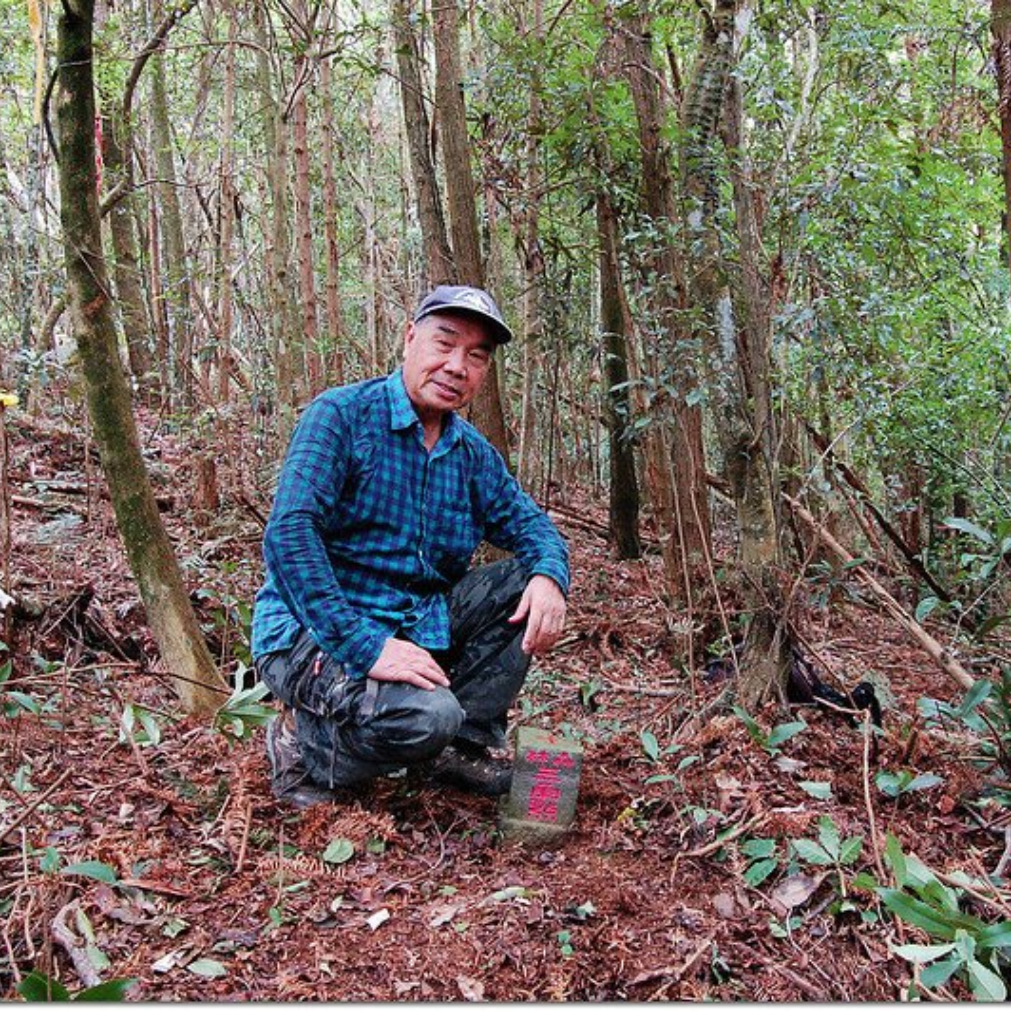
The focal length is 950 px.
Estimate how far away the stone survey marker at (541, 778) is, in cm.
270.9
